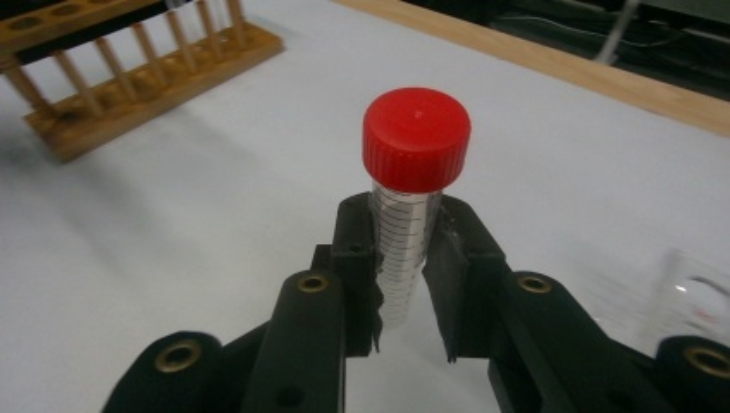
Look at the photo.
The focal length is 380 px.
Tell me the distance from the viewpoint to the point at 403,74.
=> 38.0 centimetres
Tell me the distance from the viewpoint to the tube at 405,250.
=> 9.0 centimetres
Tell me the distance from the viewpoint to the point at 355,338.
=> 8.0 centimetres
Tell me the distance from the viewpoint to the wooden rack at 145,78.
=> 35.8 centimetres
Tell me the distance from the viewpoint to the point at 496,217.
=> 26.3 centimetres
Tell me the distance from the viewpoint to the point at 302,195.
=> 27.9 centimetres
